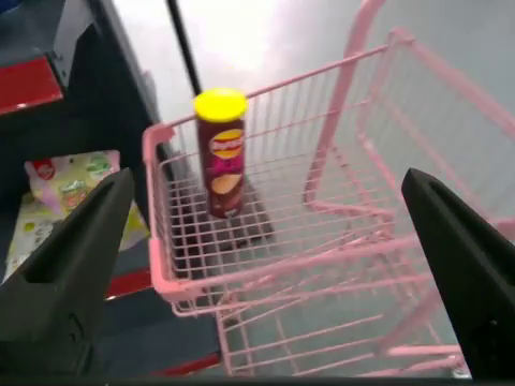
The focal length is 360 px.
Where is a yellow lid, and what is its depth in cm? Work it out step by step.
Location: (220, 102)
Endpoints: (194, 105), (247, 105)
Size in the image = 247 − 194 = 53 px
True size ≈ 6.7 cm
Depth = focal length × true size ÷ size in the image = 360 × 6.7 ÷ 53 = 45.5 cm
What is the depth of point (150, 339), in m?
0.964
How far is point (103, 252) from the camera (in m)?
0.099
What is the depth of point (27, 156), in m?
0.754
